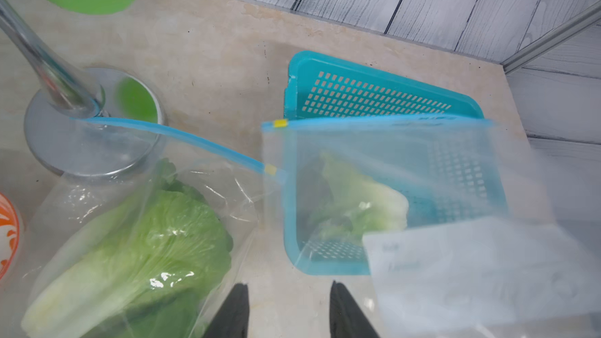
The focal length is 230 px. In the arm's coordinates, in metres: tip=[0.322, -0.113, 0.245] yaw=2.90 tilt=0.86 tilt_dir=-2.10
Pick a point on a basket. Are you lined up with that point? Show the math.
Basket: at (371, 98)
Spot straight below the gripper: (228, 263)
Gap right in the image ≈ 0.194 m
Gap up in the image ≈ 0.223 m
Image right, in the arm's axes = (cos(yaw), sin(yaw)) = (cos(2.90), sin(2.90)) = (-0.971, 0.239)
Image up, in the arm's axes = (-sin(yaw), cos(yaw)) = (-0.239, -0.971)
Move = gap right × image right + gap up × image up = 0.194 × (-0.971, 0.239) + 0.223 × (-0.239, -0.971) = (-0.242, -0.170) m
Goal = tip + move = (0.322, -0.113) + (-0.242, -0.170) = (0.080, -0.283) m
Length of the move = √((-0.242)² + (-0.170)²) = 0.296 m
Lined up (within 0.02 m)? 0.296 ≥ 0.02, so no
